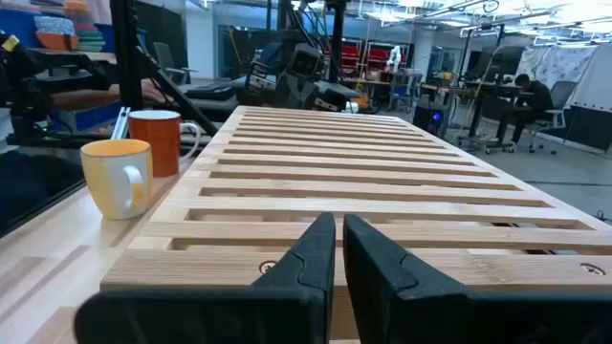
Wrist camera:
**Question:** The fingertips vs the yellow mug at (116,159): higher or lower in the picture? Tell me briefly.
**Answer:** In the picture, the fingertips appear lower than the yellow mug at (116,159).

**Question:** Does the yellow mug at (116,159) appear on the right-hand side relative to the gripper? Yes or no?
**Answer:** no

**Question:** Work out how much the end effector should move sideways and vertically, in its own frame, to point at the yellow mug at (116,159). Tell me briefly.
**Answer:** You'd move 273 millimeters left and 72 millimeters down.

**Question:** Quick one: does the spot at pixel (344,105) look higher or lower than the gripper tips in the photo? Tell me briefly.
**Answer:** The spot at pixel (344,105) is higher in the photo.

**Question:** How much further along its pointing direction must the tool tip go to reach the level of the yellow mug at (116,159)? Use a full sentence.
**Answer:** In the gripper's forward direction, the gap from the tips to the yellow mug at (116,159) measures 299 millimeters.

